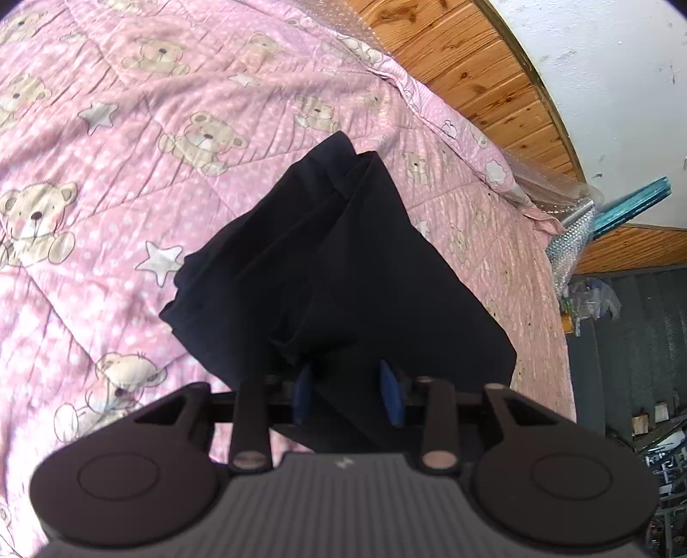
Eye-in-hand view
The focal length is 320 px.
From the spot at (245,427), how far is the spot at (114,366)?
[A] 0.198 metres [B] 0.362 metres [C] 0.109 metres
[C]
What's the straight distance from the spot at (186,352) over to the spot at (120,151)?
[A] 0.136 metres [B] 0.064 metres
[A]
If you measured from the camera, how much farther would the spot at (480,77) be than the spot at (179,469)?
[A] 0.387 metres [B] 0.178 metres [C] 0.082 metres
[A]
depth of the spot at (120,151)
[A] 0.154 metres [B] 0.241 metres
[A]
